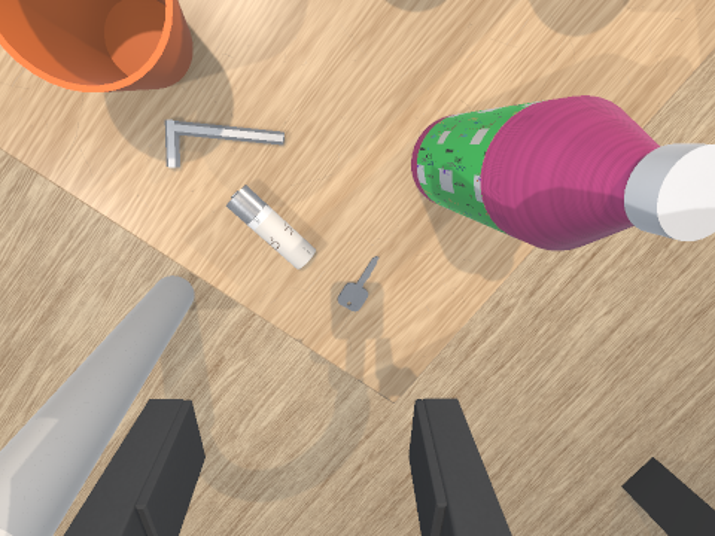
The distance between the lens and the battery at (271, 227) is 11.3 inches.
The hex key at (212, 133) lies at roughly 10.8 inches from the camera.
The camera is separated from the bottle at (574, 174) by 6.1 inches.
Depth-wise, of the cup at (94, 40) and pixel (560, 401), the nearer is the cup at (94, 40).
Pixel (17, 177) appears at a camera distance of 31.9 inches.
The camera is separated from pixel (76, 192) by 11.0 inches.
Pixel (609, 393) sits 48.8 inches from the camera.
